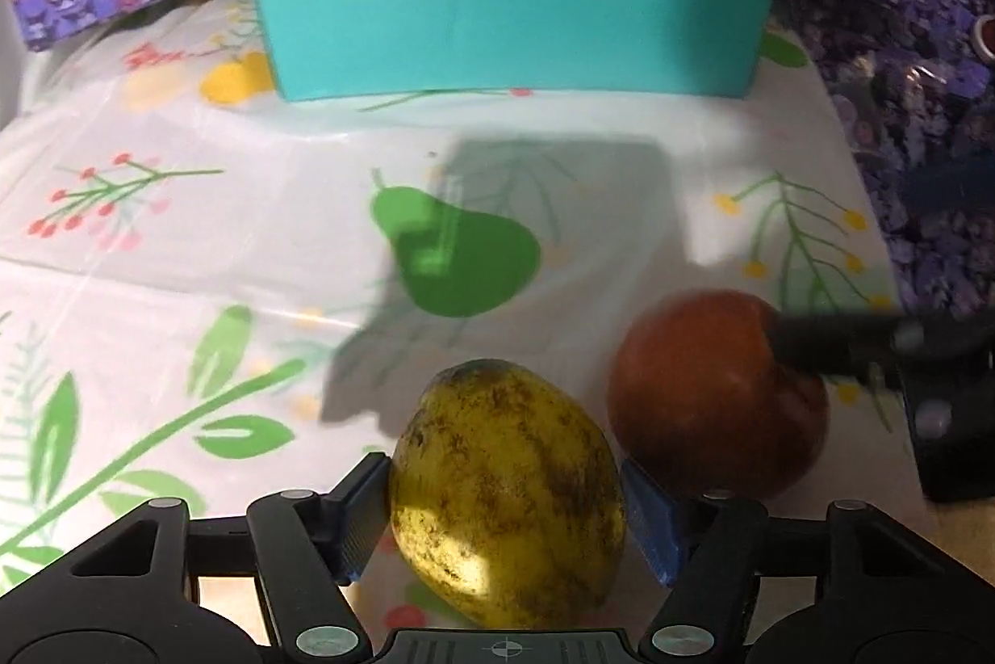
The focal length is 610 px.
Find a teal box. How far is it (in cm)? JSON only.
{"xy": [512, 22], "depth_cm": 29.7}
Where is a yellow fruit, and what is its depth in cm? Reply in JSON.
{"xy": [507, 498], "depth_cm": 12.0}
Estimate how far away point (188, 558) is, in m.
0.079
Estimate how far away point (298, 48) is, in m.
0.301
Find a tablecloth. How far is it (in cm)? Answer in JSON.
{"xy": [140, 272], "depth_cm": 24.7}
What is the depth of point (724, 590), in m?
0.070
